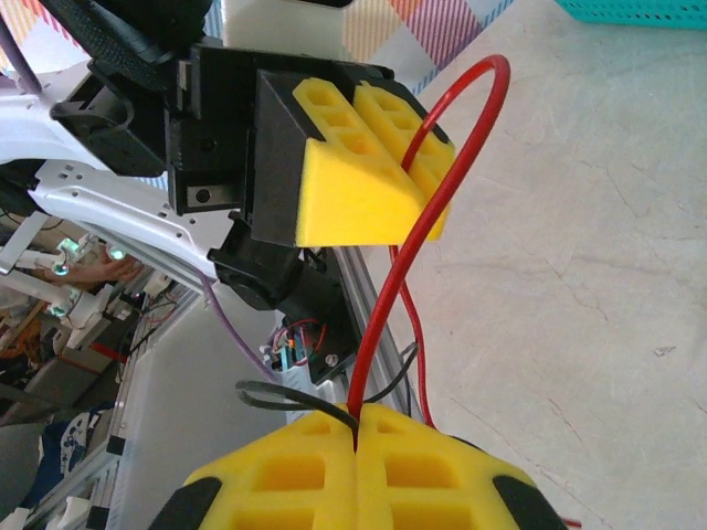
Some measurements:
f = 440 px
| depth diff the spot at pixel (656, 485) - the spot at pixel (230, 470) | 0.161 m. |
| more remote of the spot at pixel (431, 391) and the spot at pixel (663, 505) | The spot at pixel (431, 391). |
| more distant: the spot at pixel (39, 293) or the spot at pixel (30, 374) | The spot at pixel (30, 374). |
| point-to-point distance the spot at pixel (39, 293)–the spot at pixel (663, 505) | 1.372 m. |
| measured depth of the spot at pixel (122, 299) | 1.223 m. |
